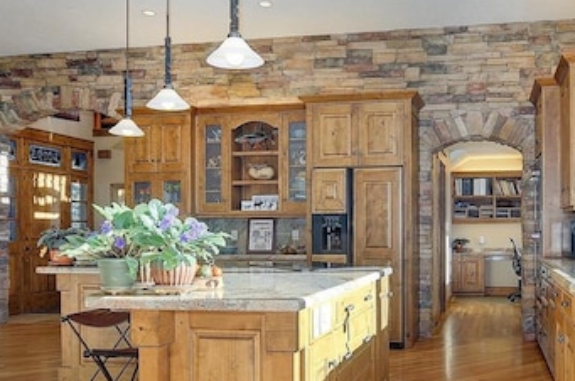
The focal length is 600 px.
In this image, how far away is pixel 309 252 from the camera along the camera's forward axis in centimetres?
607

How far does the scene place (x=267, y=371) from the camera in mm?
2149

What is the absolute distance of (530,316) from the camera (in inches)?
229

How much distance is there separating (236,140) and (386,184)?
1.90m

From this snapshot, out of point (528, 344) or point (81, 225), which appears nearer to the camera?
point (528, 344)

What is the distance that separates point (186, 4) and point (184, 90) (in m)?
1.40

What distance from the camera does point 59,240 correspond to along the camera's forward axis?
532cm

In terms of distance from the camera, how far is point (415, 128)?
6.18 meters

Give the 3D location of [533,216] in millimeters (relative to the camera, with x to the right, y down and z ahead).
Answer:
(2499, 258, 5812)

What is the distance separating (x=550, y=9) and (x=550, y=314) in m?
3.28

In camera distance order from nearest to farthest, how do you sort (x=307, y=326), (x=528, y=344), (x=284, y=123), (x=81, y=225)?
(x=307, y=326) → (x=528, y=344) → (x=284, y=123) → (x=81, y=225)

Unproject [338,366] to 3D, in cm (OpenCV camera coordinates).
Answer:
(23, 79, 262)

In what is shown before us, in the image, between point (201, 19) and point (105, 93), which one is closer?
point (201, 19)

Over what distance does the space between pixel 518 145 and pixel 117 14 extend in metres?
4.23

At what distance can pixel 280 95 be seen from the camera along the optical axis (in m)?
6.87

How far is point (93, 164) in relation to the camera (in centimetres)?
1040

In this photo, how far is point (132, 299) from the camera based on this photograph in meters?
2.23

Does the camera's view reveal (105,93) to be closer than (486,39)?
No

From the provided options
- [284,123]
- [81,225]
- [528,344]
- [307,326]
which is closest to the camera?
[307,326]

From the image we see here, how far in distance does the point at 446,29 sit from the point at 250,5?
6.64 ft

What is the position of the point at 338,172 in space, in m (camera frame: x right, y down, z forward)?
(0.51, -0.17, 5.97)

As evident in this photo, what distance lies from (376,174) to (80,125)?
5933mm

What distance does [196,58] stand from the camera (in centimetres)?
725
